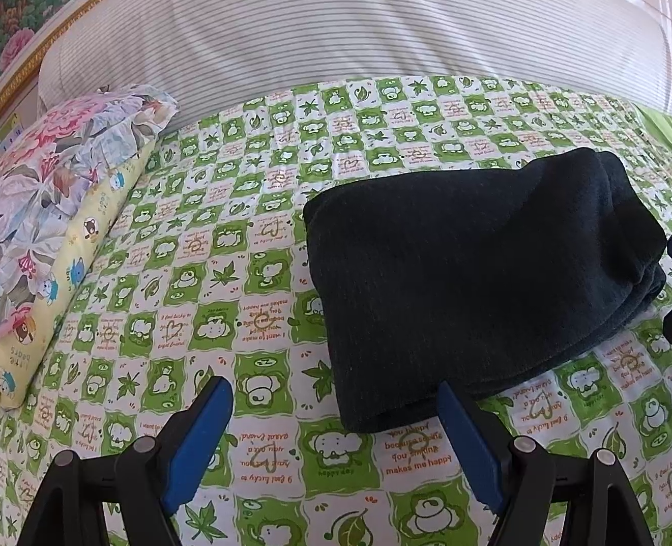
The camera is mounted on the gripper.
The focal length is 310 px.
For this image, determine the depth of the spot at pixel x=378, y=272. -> Around 15.2 cm
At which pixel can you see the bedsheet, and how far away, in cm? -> x=248, y=280, 24.2 cm
